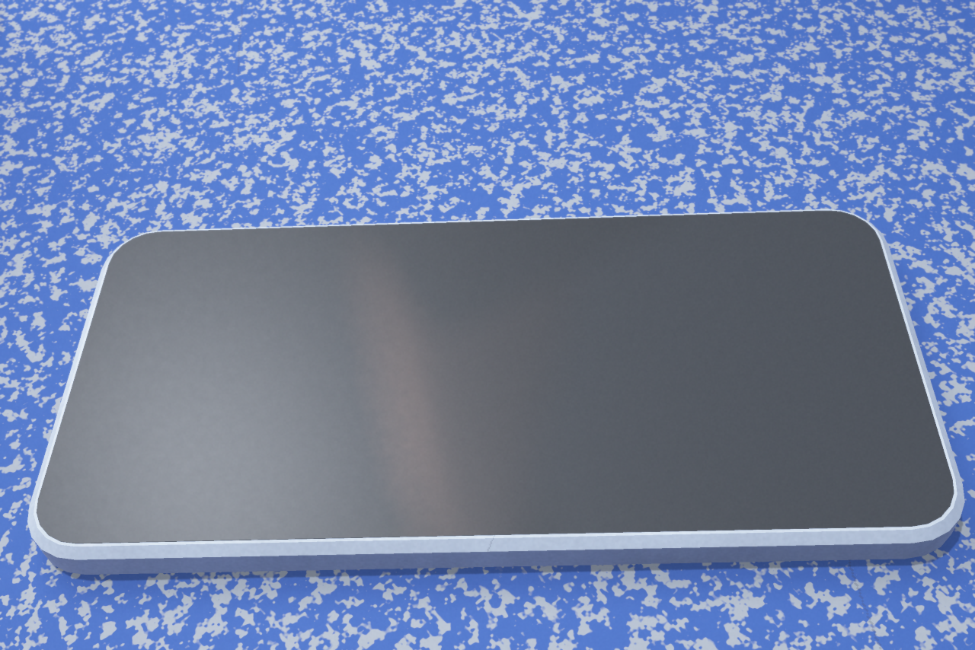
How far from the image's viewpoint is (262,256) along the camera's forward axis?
214mm

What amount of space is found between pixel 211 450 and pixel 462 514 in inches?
1.73

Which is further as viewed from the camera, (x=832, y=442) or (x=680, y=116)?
(x=680, y=116)

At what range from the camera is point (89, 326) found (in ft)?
0.67

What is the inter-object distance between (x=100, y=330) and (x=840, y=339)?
132mm

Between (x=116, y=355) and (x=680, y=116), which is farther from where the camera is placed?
(x=680, y=116)

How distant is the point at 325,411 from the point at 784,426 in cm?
7.6

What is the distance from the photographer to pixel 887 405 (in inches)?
7.28

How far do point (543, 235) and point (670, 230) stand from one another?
24 mm

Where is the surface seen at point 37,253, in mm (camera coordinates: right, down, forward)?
(-92, -15, 229)

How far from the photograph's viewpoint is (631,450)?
7.16 inches

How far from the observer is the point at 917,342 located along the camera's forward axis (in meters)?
0.20

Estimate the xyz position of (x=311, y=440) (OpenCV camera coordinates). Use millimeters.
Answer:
(-29, 19, 186)

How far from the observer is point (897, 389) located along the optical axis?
18.7 cm

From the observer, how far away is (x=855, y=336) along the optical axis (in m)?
0.19

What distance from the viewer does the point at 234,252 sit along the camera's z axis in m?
0.21

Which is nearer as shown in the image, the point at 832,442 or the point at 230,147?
the point at 832,442
